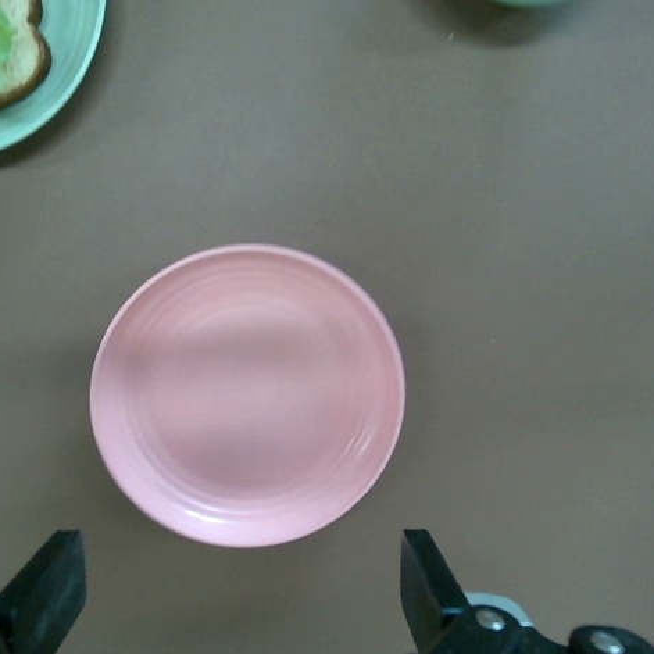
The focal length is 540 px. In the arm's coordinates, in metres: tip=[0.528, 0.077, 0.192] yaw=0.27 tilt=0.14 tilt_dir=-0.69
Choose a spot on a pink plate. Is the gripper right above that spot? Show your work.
Pink plate: pixel (247, 395)
Where the gripper would land: (237, 371)
Error right in the image: about 0.006 m
Error up in the image: about -0.016 m
Image right, in the arm's axes = (cos(yaw), sin(yaw)) = (cos(0.27), sin(0.27)) = (0.964, 0.267)
Image up, in the arm's axes = (-sin(yaw), cos(yaw)) = (-0.267, 0.964)
Move = error right * image right + error up * image up = 0.006 * (0.964, 0.267) + (-0.016) * (-0.267, 0.964) = (0.010, -0.014) m
Goal = tip + move = (0.528, 0.077) + (0.010, -0.014) = (0.538, 0.063) m
Length of the move = sqrt(0.010^2 + (-0.014)^2) = 0.017 m
Lined up (within 0.02 m)? 0.017 < 0.02, so yes
